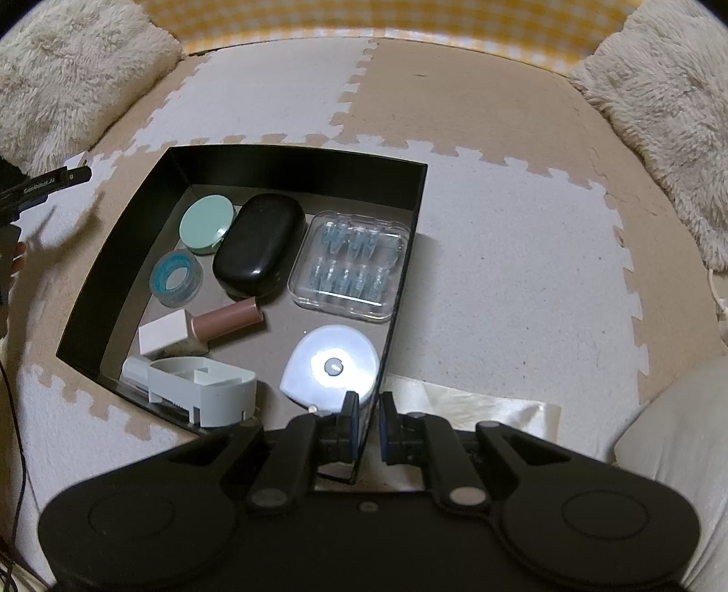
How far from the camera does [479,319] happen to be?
0.723 ft

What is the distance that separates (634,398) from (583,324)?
74 millimetres

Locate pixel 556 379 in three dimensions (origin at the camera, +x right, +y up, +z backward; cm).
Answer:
(12.5, -4.3, -20.3)

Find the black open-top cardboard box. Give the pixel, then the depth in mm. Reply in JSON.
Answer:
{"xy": [291, 157], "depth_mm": 204}

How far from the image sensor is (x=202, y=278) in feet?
0.762

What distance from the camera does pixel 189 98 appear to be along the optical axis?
35.1 cm

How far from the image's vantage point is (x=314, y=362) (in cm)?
19.1

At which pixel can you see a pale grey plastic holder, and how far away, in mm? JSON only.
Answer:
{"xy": [196, 390], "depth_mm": 144}

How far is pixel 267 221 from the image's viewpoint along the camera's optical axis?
21.3 centimetres

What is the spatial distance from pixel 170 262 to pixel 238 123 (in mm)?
192

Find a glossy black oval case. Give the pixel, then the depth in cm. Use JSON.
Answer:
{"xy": [260, 246], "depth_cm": 20.6}

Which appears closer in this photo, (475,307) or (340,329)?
(340,329)

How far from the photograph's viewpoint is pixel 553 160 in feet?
0.937

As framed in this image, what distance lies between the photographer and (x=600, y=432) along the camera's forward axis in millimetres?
187

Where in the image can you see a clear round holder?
[176,283]

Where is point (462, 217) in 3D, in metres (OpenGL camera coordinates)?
(0.071, 0.077, -0.253)

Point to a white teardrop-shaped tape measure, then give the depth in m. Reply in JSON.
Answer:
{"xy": [332, 367], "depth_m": 0.189}

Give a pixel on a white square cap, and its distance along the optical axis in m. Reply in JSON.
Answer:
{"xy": [200, 330], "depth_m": 0.192}

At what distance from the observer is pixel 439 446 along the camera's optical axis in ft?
0.243

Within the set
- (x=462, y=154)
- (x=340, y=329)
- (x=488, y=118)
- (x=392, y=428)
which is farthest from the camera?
(x=488, y=118)

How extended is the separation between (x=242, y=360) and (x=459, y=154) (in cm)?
25.6

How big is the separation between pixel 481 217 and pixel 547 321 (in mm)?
97

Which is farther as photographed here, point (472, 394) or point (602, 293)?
point (602, 293)
